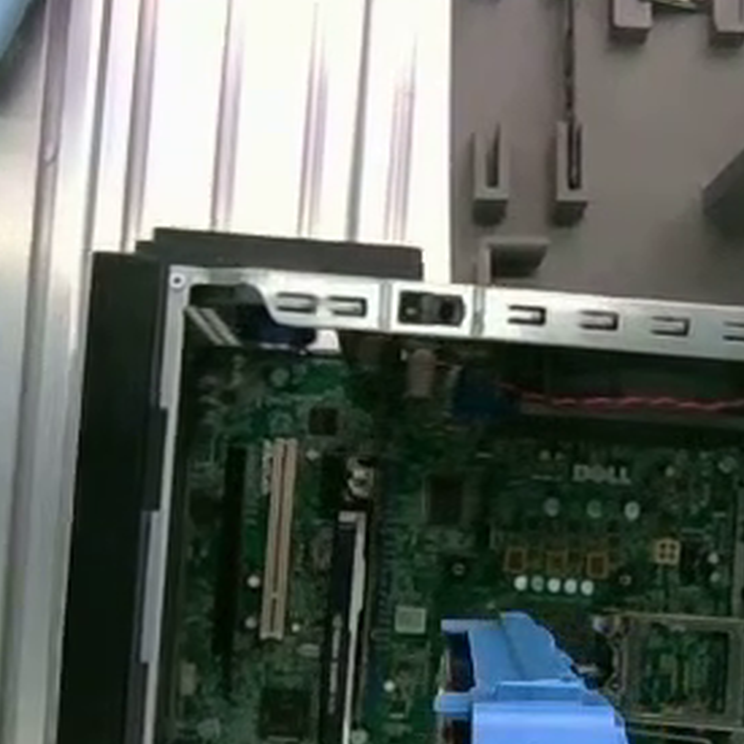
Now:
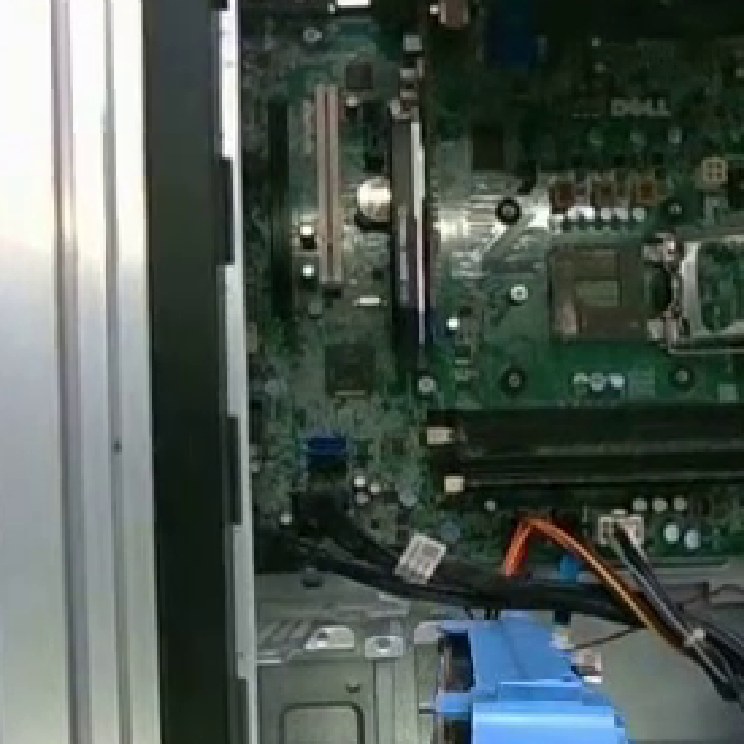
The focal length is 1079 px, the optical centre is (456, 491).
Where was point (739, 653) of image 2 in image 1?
out of view
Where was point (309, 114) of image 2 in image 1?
[269, 457]
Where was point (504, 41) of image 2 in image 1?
[473, 393]
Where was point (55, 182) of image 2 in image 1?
[13, 487]
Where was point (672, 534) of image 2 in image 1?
out of view
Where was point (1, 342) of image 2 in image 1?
out of view
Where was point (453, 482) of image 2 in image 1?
out of view
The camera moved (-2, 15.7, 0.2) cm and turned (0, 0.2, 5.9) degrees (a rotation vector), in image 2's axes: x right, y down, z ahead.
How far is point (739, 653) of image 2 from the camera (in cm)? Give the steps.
In image 1: out of view, so can't triangulate
Depth: about 41.6 cm
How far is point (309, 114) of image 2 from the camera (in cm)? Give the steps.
In image 1: (269, 457)
Lens distortion: small
Corrected for the turn = (269, 457) rotated by (0, -0.2, -5.9) degrees = (263, 477)
Parallax in y = 477 - 114 = 363 px
Pixels from centre = 477 - 491 = -14 px
Depth = (focal length * move down - pixels from centre * move ahead) / parallax = (1079 * 15.7 - (-14) * 0.2) / 363 = (16940.3 - (-2.8)) / 363 = 16943.1 / 363 = 46.7 cm
